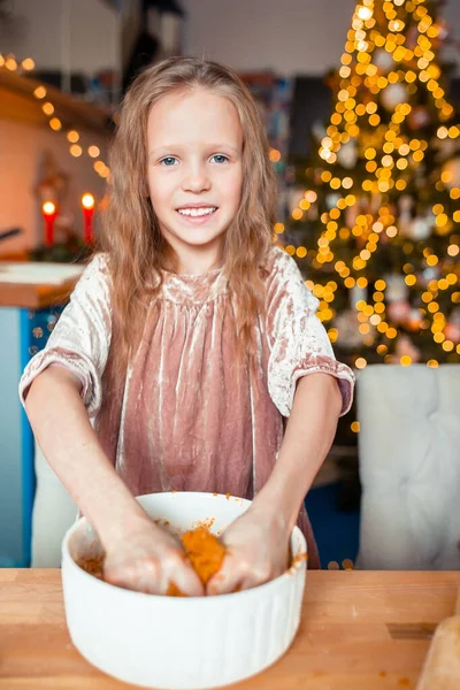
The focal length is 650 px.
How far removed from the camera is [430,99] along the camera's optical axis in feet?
8.45

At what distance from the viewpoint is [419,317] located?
258 cm

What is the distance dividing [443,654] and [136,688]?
0.78ft

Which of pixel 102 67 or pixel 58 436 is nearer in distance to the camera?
pixel 58 436

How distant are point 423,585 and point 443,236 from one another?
2.10 metres

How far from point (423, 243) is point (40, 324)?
4.93ft

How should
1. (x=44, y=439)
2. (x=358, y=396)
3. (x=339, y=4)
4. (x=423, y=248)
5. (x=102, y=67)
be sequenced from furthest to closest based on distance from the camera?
(x=339, y=4) > (x=102, y=67) > (x=423, y=248) > (x=358, y=396) > (x=44, y=439)

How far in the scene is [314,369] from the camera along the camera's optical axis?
0.84m

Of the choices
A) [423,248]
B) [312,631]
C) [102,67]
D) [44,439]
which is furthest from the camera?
[102,67]

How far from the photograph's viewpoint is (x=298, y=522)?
1028 mm

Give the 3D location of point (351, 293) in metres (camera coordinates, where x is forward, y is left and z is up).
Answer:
(2.68, -0.50, 0.21)

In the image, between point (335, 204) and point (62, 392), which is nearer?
point (62, 392)

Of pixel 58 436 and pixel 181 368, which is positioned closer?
pixel 58 436

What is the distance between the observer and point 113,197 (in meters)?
1.06

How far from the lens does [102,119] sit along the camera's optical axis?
3.55 metres

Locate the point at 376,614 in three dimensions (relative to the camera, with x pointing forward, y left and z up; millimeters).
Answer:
(639, -144, -265)

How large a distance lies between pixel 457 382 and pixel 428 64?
1920mm

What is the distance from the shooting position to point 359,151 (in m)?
2.62

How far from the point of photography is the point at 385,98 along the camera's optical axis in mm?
2561

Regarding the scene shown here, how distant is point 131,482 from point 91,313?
27 centimetres

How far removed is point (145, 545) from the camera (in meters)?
0.54

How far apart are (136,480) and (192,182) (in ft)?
1.50

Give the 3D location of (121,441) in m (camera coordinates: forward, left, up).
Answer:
(1.02, 0.17, -0.15)
